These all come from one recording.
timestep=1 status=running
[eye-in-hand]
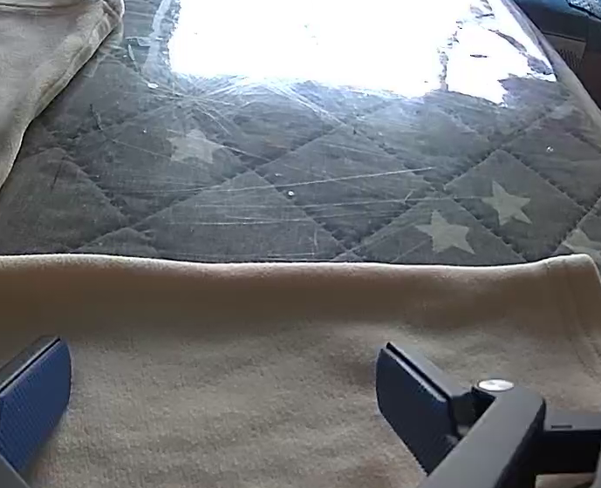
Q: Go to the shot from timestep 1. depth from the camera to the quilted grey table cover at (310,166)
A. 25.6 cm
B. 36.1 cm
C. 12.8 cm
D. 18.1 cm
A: A
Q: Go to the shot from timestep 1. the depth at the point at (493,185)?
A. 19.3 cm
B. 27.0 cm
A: B
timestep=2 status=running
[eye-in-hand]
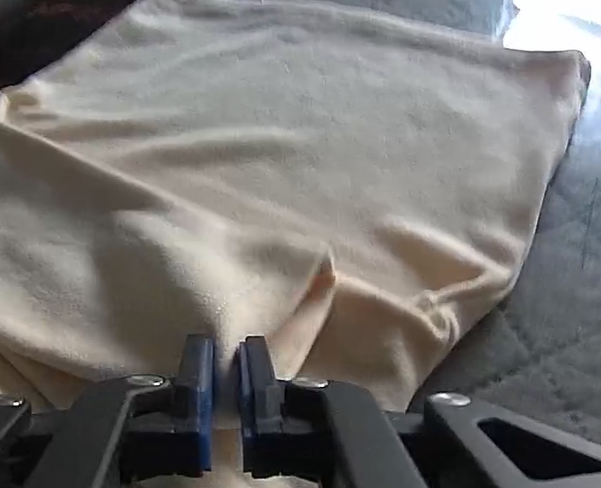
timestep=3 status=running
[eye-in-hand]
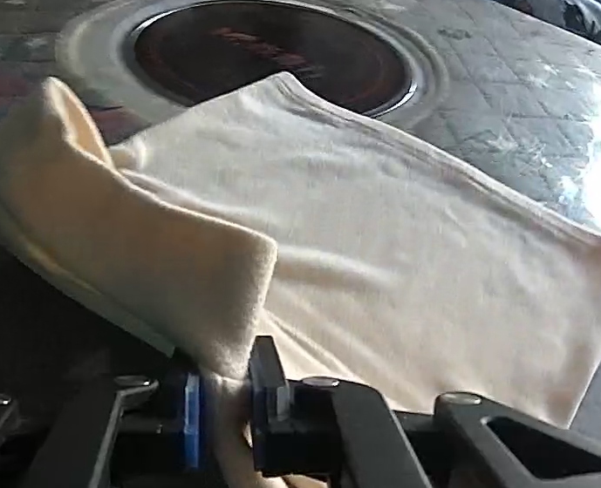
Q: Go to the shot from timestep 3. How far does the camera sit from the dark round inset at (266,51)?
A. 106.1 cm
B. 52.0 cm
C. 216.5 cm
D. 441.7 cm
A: B
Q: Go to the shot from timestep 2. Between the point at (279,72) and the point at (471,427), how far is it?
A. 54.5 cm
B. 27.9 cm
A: B
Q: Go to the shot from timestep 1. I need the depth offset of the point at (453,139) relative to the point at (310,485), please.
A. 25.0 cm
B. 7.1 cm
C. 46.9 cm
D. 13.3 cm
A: D
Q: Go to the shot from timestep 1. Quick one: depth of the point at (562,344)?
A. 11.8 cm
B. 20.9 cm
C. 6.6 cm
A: B
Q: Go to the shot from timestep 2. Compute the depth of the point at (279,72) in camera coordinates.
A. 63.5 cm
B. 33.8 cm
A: B
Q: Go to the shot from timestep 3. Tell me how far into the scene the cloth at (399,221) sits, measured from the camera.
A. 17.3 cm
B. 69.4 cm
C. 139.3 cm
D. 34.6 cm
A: D
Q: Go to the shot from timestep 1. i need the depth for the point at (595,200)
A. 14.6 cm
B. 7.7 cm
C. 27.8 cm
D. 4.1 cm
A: C
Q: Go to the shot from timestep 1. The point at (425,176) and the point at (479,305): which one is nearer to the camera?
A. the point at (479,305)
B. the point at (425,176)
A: A
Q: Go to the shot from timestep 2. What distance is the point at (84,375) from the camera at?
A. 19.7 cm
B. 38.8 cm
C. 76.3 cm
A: A
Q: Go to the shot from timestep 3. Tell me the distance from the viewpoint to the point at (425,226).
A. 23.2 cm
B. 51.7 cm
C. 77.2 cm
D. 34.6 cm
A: D
